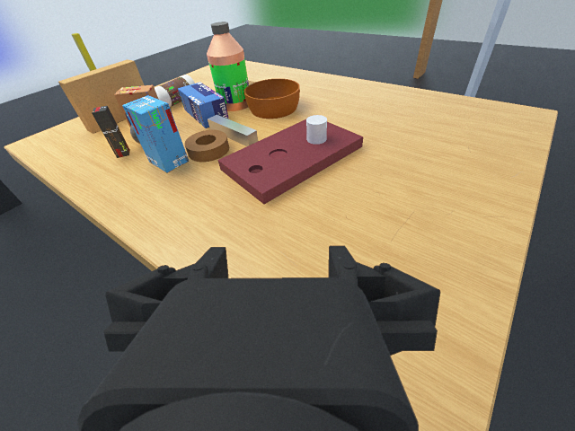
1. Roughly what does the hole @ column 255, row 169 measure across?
2 cm
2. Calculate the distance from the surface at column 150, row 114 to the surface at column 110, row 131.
12 cm
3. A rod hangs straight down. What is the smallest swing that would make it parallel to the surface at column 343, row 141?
89°
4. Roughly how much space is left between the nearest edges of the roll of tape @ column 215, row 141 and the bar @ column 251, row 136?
1 cm
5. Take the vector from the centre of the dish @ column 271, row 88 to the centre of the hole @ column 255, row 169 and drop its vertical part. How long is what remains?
23 cm
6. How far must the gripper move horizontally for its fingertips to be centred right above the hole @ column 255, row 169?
23 cm
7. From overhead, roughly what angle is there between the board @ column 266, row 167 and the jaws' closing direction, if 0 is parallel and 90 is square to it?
41°
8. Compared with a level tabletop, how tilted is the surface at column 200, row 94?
0°
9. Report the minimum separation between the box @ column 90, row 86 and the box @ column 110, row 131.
11 cm
